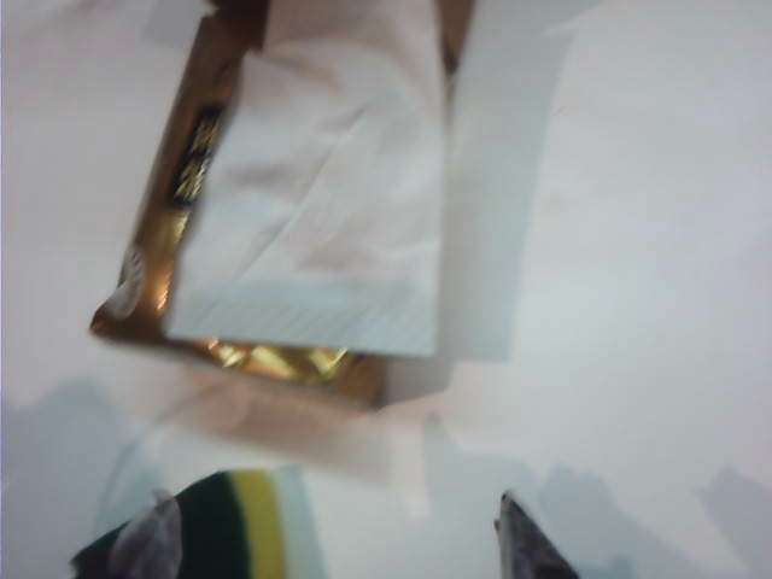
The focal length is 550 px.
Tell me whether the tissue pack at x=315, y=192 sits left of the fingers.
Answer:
yes
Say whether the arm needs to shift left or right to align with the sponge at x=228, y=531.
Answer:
left
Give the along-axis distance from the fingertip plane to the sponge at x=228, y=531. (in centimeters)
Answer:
roughly 5.1cm
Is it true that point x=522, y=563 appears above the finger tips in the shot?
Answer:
no
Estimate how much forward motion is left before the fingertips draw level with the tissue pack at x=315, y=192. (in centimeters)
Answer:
roughly 10.0cm
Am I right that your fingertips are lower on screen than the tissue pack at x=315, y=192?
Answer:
yes
